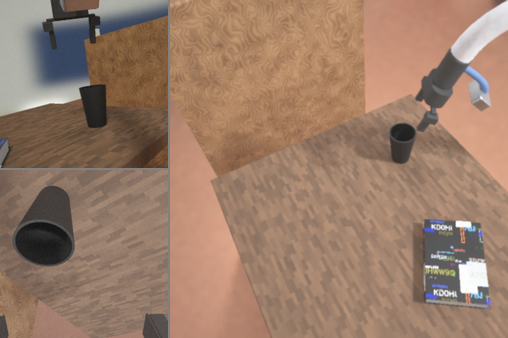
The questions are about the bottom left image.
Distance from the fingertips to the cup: 17cm.
